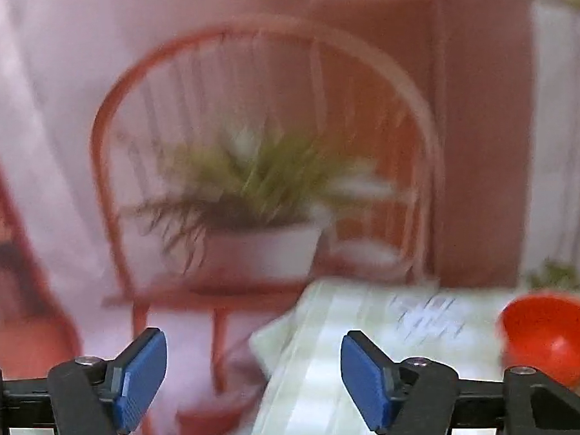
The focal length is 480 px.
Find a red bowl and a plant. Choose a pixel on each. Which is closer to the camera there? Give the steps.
Red bowl: pixel (555, 334), depth ≈ 40.2 cm
Plant: pixel (254, 180), depth ≈ 55.9 cm
Comparison: 40.2 < 55.9
Closer to the camera: red bowl
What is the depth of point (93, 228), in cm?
62.4
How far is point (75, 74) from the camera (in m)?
0.520
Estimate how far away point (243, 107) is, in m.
0.512
